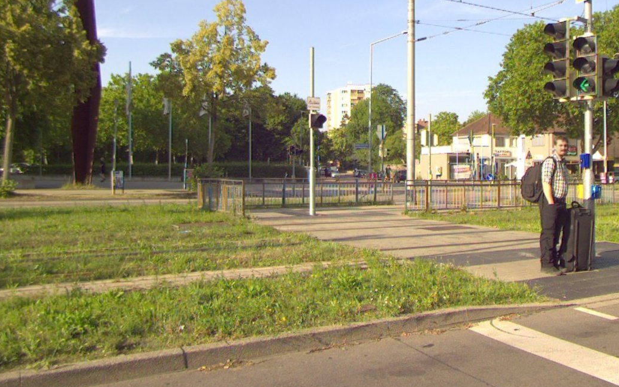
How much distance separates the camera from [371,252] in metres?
8.28

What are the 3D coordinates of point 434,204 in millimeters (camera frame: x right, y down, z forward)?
(3727, 300, 17357)

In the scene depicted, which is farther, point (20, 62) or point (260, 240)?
point (20, 62)

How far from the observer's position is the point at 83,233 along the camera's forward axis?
11.0 metres

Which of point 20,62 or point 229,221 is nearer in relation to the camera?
point 229,221

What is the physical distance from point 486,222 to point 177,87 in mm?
23310

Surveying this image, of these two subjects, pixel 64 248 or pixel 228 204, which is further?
pixel 228 204

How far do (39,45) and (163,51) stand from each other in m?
6.58

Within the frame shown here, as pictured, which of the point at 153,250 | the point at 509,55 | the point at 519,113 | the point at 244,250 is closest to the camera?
the point at 153,250

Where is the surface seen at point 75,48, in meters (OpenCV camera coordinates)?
(-10.11, -6.06, 25.92)

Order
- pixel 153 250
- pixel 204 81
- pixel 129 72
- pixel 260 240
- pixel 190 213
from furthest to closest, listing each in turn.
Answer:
pixel 129 72
pixel 204 81
pixel 190 213
pixel 260 240
pixel 153 250

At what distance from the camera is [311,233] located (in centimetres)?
1089

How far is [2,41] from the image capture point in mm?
24106

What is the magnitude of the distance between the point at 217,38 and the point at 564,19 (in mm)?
24957

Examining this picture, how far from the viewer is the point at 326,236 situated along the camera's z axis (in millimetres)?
10525

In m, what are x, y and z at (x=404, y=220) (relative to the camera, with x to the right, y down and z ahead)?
(2.23, 0.61, 13.71)

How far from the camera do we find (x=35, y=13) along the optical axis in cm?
3019

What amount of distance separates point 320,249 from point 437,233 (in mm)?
3501

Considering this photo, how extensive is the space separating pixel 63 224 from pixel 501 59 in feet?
170

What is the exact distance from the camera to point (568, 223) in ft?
24.7

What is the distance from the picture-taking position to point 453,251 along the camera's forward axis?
28.4 feet

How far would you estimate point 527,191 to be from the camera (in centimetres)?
759

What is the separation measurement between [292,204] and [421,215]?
4.99m
